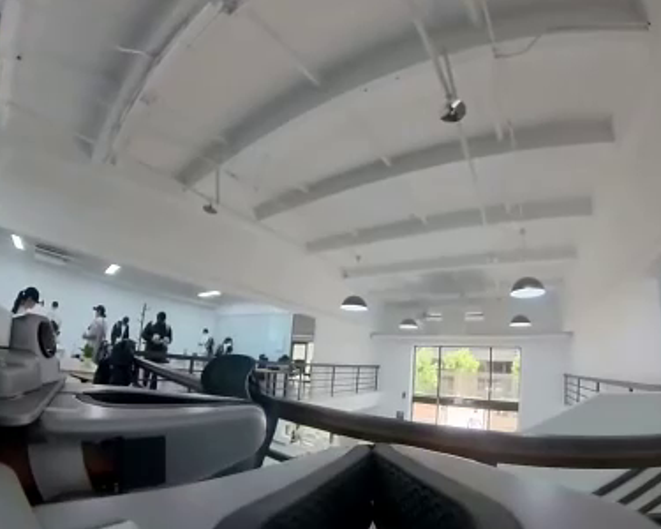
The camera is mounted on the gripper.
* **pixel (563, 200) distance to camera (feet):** 10.6
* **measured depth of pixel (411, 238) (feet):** 15.8
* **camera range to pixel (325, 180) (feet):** 13.5
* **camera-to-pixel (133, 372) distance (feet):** 6.7
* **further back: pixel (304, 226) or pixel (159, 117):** pixel (304, 226)
